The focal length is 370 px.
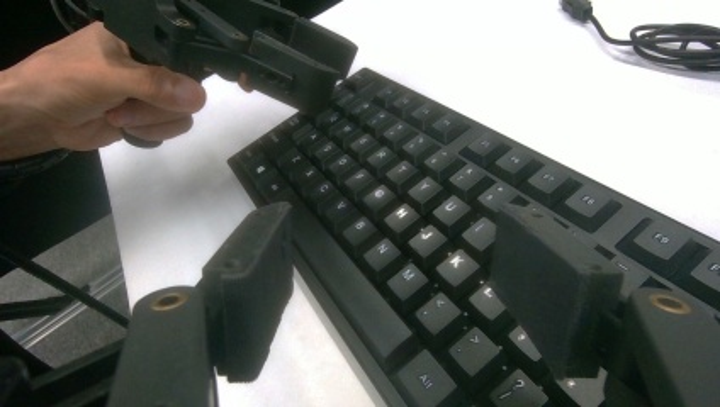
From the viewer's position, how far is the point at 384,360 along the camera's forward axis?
0.139 meters

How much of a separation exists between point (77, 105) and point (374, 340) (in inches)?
8.10

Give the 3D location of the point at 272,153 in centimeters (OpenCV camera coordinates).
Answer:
(-5.8, -3.3, 24.7)

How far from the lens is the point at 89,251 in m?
1.292

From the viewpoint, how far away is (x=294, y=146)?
24.5 cm

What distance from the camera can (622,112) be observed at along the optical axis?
209 millimetres

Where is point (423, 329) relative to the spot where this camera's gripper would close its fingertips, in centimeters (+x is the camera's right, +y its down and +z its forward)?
(1.6, 4.2, 2.9)

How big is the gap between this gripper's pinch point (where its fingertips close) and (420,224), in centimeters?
6.5

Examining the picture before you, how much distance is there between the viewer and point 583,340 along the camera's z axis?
6.9 cm

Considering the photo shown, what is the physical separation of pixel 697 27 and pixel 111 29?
1.055 ft

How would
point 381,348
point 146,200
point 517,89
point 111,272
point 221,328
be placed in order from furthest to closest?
point 111,272, point 146,200, point 517,89, point 381,348, point 221,328

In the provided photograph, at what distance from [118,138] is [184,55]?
11.9 cm

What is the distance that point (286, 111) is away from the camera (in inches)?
12.27

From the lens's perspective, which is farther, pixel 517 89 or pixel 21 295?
pixel 21 295

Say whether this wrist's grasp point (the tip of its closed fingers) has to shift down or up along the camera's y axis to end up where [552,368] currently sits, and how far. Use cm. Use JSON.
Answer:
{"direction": "down", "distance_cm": 2.7}

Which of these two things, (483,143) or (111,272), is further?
(111,272)

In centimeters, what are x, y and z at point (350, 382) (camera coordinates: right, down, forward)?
(-0.4, 7.6, 15.5)

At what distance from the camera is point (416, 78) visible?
290 millimetres

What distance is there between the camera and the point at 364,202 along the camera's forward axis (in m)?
0.192

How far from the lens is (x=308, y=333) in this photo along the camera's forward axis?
175 millimetres

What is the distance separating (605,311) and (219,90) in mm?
383

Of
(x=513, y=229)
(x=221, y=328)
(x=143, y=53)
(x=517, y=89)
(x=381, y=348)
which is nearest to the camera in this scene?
(x=221, y=328)

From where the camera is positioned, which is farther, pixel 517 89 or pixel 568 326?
pixel 517 89

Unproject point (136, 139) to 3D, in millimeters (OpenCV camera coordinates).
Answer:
(-149, -43, 246)

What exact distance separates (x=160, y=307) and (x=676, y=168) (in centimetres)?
22.2

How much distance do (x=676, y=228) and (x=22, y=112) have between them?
32.3 cm

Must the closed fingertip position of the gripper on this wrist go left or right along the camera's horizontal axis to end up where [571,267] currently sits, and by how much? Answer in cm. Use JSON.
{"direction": "right", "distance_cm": 3.1}
